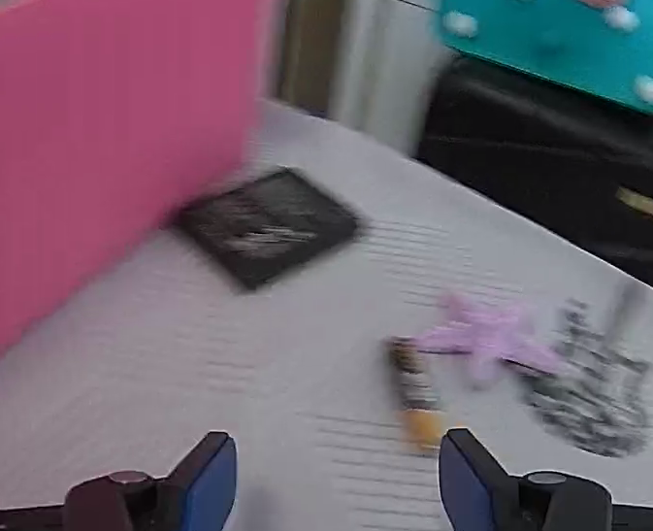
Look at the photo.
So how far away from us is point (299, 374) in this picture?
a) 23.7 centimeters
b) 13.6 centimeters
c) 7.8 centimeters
a)
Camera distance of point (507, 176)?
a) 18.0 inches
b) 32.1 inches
b)
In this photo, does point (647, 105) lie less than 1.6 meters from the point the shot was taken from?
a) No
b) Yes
b)
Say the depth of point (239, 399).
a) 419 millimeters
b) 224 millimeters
b)
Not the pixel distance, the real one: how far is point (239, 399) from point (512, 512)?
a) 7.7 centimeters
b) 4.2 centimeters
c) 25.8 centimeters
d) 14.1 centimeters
d)
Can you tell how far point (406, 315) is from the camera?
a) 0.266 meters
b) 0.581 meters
a)
